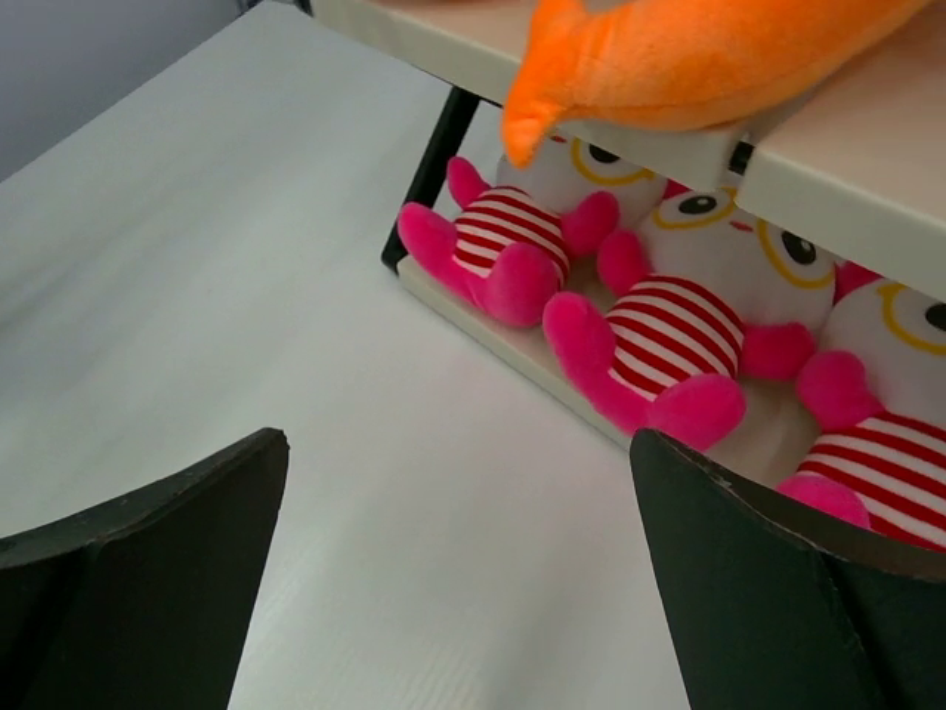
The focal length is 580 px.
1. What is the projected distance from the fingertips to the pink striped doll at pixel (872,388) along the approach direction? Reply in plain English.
The remaining forward travel before the fingers are even with the pink striped doll at pixel (872,388) is 8.3 cm.
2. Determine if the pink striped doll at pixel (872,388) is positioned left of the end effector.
No.
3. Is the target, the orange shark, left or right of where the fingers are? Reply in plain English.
To reach the orange shark, the hand has to go right.
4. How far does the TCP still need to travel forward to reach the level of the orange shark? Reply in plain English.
Depth-wise, along the approach, the orange shark lies in front of the fingers by 8.0 cm.
